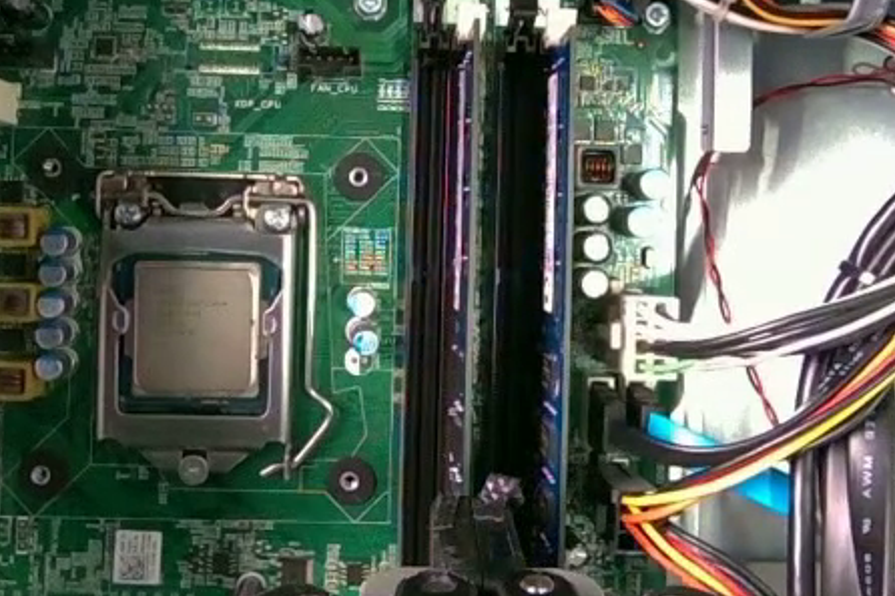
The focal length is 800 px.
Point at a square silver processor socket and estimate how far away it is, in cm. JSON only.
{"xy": [195, 308], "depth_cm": 19.0}
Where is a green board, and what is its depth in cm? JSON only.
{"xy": [147, 71], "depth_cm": 19.7}
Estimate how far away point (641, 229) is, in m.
0.194
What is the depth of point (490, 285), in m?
0.196
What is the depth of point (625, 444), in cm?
17.3
